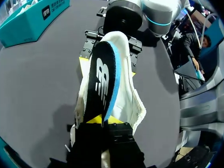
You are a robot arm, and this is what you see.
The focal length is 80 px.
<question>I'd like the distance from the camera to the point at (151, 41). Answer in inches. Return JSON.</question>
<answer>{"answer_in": 13.8}</answer>
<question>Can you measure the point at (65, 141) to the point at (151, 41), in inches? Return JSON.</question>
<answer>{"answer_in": 20.0}</answer>
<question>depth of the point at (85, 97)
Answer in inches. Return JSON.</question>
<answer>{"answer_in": 4.4}</answer>
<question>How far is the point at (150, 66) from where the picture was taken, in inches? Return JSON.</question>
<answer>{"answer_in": 11.0}</answer>
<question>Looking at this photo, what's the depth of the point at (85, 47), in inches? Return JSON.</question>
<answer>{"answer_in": 6.0}</answer>
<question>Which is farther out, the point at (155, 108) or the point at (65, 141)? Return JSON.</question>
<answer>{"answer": "point at (155, 108)"}</answer>
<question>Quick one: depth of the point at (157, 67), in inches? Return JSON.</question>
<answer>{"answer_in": 11.5}</answer>
